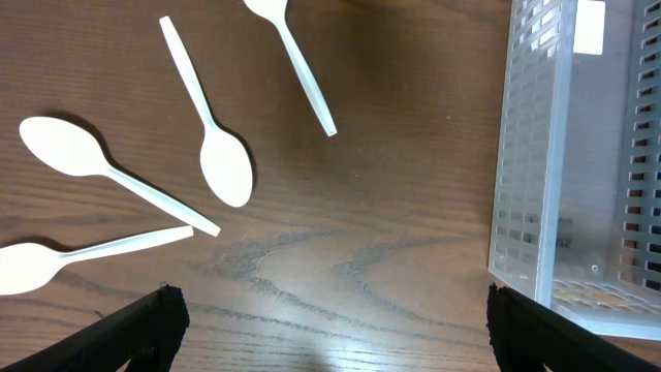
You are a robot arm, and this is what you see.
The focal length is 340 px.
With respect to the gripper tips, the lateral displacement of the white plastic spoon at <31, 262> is 24.6 cm to the left.
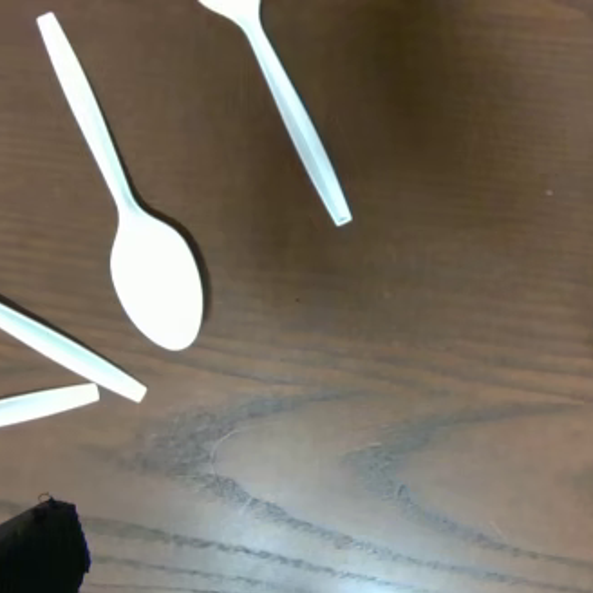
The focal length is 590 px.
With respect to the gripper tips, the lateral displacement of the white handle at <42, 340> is 14.1 cm to the left.
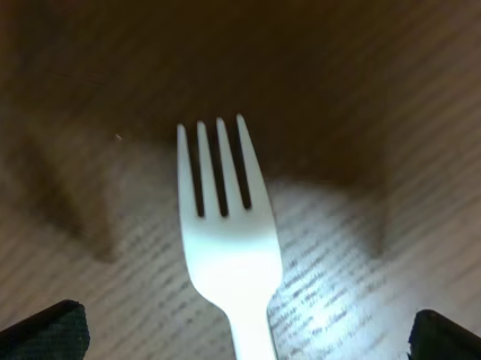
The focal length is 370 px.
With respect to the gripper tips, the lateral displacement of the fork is 0.3 cm to the left.
